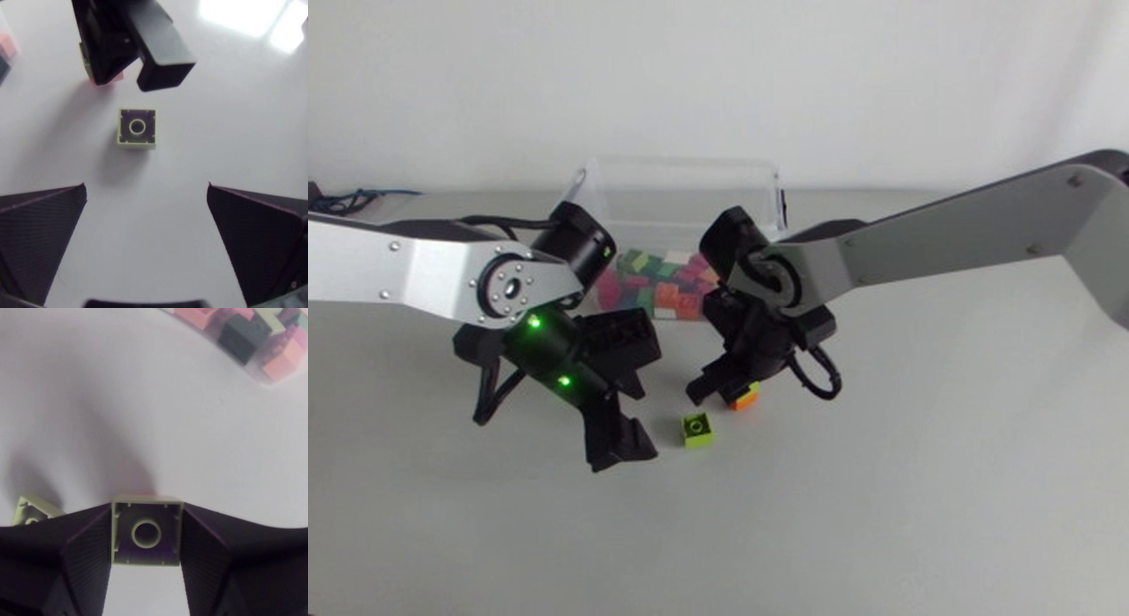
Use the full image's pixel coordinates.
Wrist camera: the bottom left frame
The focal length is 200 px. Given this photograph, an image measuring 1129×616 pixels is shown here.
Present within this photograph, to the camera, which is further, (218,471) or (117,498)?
(218,471)

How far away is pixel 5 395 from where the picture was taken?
0.134m

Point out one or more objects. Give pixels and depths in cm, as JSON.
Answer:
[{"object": "duplo brick", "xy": [146, 535], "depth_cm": 8.4}]

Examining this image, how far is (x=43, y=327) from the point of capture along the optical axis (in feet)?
0.468

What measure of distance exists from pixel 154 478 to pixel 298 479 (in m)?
0.122

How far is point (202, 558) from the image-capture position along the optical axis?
0.059 m

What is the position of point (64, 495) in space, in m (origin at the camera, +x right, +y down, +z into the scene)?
(-0.062, 0.024, 0.128)

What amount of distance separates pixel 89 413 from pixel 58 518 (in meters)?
0.092

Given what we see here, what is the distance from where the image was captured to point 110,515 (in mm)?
83

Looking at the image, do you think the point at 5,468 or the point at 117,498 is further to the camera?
the point at 5,468

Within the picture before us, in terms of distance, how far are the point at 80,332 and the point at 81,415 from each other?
84 mm

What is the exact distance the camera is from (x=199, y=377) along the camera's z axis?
0.142 meters

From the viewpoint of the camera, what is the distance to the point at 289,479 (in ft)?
0.451

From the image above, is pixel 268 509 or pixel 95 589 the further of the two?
pixel 268 509

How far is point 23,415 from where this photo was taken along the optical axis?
13.3 cm

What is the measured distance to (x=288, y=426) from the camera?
14.2cm

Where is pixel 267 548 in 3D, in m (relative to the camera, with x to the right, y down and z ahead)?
(0.026, 0.020, 0.038)

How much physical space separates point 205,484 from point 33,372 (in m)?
0.165
